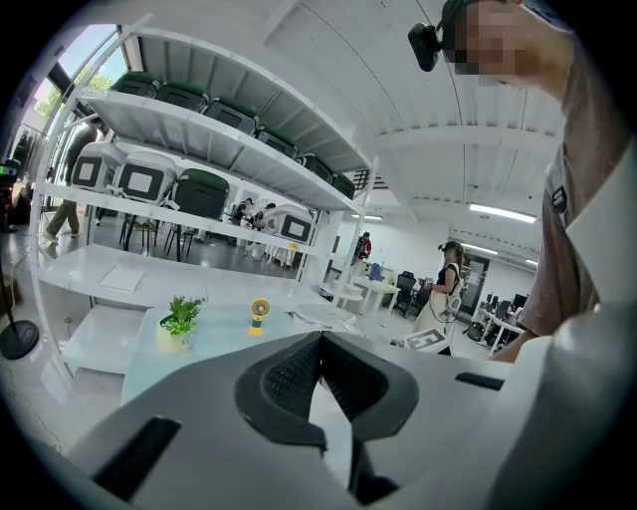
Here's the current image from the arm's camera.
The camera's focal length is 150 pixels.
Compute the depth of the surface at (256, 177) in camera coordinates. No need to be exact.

The surface at (256, 177) sits about 42 in away.

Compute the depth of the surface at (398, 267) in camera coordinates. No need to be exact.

The surface at (398, 267) sits about 172 in away.

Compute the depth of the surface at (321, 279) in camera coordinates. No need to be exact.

The surface at (321, 279) sits about 69 in away.

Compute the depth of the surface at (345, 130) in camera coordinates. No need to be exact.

The surface at (345, 130) sits about 63 in away.

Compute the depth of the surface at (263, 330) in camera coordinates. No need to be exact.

The surface at (263, 330) sits about 23 in away.

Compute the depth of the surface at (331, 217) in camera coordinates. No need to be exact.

The surface at (331, 217) sits about 64 in away.

